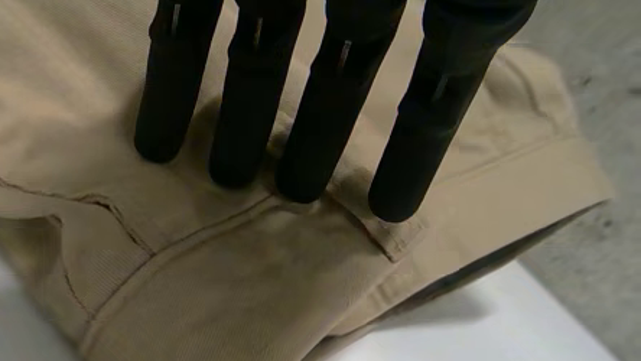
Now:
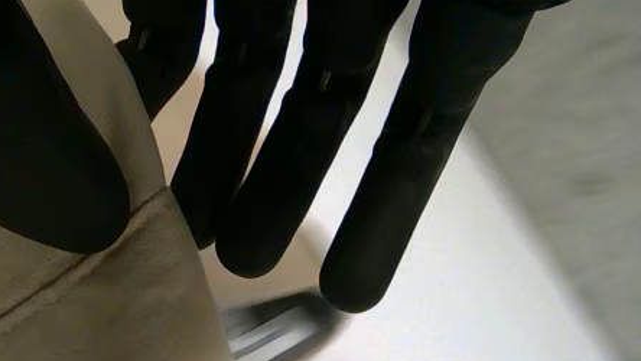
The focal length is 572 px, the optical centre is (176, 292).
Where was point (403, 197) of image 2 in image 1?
moved
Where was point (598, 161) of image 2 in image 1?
[604, 202]
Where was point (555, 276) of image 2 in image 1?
[586, 332]
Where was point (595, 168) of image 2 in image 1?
[603, 210]
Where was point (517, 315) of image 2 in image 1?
out of view
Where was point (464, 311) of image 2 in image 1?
out of view
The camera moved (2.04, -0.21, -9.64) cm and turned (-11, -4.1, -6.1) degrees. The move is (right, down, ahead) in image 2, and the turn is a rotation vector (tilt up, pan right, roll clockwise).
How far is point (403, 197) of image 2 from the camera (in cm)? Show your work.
Same point in image 1: it moved, so can't triangulate
Depth ≈ 11.9 cm
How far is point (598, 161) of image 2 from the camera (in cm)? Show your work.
Same point in image 1: (604, 202)
Lens distortion: small
Corrected for the turn = (604, 202) rotated by (11, 4.1, 6.1) degrees = (707, 130)
Shift in x = 707 − 598 = 109 px
Pixels from centre = 707 − 176 = 531 px
Depth = (focal length × move right − pixels from centre × move ahead) ÷ shift = (572 × 2.04 − 531 × (-9.64)) ÷ 109 = (1166.88 − (-5118.84)) ÷ 109 = 6285.72 ÷ 109 = 57.7 cm
